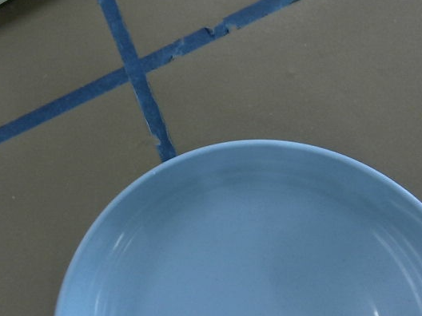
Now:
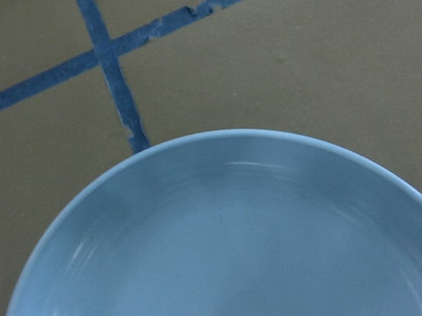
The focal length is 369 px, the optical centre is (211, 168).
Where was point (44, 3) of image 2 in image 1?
[79, 26]
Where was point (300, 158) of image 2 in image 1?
[307, 164]
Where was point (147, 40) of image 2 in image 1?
[171, 58]
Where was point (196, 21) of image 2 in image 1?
[214, 40]
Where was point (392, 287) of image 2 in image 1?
[389, 276]
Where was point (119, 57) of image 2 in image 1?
[146, 74]
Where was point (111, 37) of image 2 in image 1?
[139, 56]
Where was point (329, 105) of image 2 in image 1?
[334, 115]
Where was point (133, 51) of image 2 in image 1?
[159, 68]
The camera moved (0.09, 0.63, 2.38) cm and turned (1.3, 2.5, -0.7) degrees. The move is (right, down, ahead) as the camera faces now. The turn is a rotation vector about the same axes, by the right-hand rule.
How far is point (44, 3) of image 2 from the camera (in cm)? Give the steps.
In image 1: (79, 26)
Lens distortion: small
Corrected for the turn = (79, 26) rotated by (-1.3, -2.5, 0.7) degrees = (63, 32)
Shift in y = 32 - 3 = 29 px
Pixels from centre = 32 - 168 = -136 px
Depth = (focal length × move down - pixels from centre × move ahead) / shift = (369 × 0.63 - (-136) × 2.38) / 29 = (232.47 - (-323.68)) / 29 = 556.15 / 29 = 19.2 cm
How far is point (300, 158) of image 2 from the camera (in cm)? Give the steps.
In image 1: (307, 164)
Lens distortion: small
Corrected for the turn = (307, 164) rotated by (-1.3, -2.5, 0.7) degrees = (290, 173)
Shift in y = 173 - 158 = 15 px
Pixels from centre = 173 - 168 = 5 px
Depth = (focal length × move down - pixels from centre × move ahead) / shift = (369 × 0.63 - 5 × 2.38) / 15 = (232.47 - 11.9) / 15 = 220.57 / 15 = 14.7 cm
